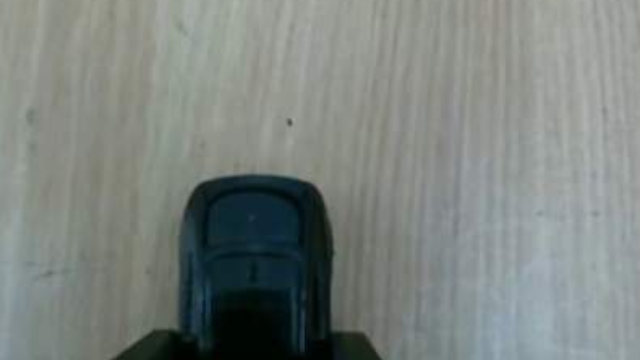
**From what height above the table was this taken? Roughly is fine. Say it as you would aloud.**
thirteen centimetres

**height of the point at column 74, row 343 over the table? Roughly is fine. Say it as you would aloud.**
zero centimetres

